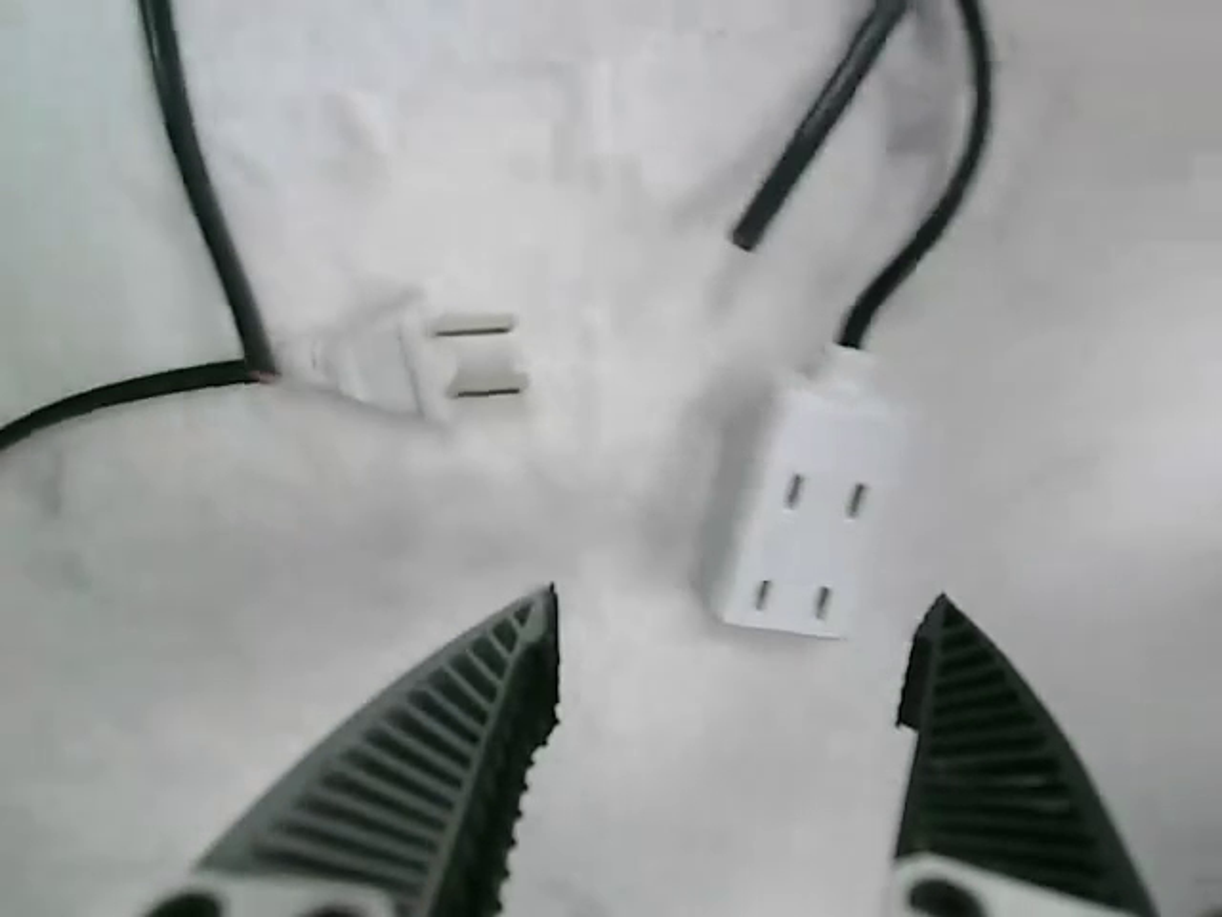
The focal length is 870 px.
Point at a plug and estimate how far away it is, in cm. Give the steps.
Location: (808, 476)
Edges: (721, 466), (883, 512)
Size in pixels = √((883 − 721)² + (512 − 466)²) = 168 px
Actual size ≈ 3.4 cm
Depth = focal length × actual size ÷ size in pixels = 870 × 3.4 ÷ 168 = 17.6 cm
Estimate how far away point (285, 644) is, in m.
0.184
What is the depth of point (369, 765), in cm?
9.2
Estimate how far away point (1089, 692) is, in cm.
19.0
